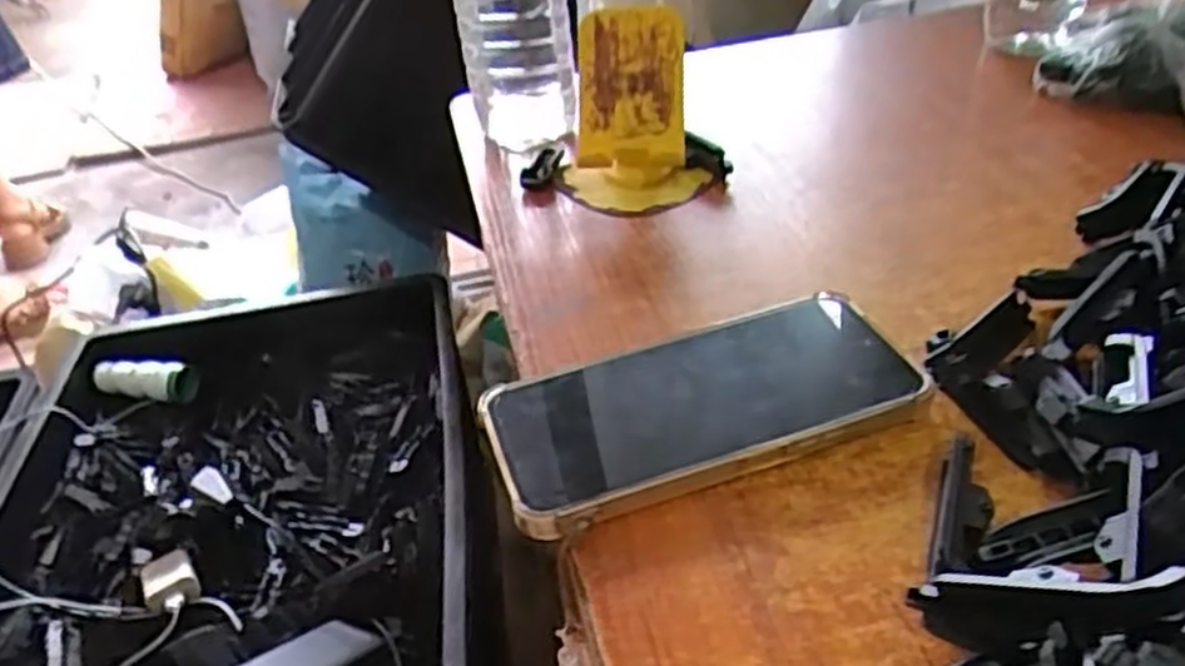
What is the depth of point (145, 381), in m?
0.98
